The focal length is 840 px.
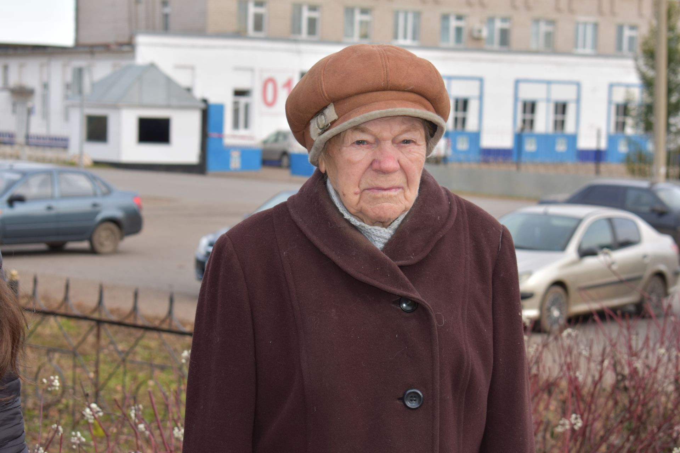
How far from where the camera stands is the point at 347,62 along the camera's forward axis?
2.12 meters

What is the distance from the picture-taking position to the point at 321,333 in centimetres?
212

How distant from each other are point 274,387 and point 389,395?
30 cm

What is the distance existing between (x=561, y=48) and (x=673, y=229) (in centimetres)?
3137

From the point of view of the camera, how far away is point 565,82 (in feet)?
138

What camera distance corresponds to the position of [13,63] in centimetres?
4216

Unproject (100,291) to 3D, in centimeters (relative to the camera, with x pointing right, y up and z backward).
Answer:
(-165, -45, -577)

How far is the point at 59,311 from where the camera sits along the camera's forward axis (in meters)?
7.85

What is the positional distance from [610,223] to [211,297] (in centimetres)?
891

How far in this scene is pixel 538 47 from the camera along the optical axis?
1716 inches

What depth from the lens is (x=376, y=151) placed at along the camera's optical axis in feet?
7.28

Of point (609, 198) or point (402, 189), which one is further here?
point (609, 198)

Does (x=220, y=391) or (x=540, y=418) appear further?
(x=540, y=418)

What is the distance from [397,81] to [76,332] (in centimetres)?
639

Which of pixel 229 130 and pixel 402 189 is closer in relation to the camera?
pixel 402 189

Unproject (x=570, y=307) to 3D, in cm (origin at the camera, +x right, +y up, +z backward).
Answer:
(260, -92, -948)

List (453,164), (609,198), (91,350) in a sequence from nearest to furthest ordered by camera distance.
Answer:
(91,350)
(609,198)
(453,164)

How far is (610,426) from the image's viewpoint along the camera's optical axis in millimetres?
3795

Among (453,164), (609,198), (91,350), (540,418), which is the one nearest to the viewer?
(540,418)

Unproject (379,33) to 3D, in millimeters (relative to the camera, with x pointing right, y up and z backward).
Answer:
(1935, 9398, -40688)

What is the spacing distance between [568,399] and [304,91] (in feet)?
6.45

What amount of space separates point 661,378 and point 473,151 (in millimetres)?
36476

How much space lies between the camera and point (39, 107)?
4059 cm
